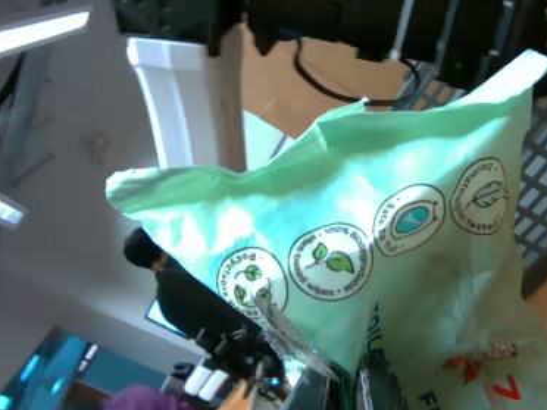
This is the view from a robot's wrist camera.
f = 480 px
> Quick one: depth of the point at column 288, row 290? Answer in m.
0.09 m
> Find the distance between the point at column 8, row 341 and the camera. Answer in m.
4.18 m
> Distance from camera: which is greater, the point at column 521, row 78 or the point at column 75, row 191?
The point at column 75, row 191
> What's farther from the viewpoint: the point at column 402, row 162 or the point at column 21, row 65?
The point at column 21, row 65
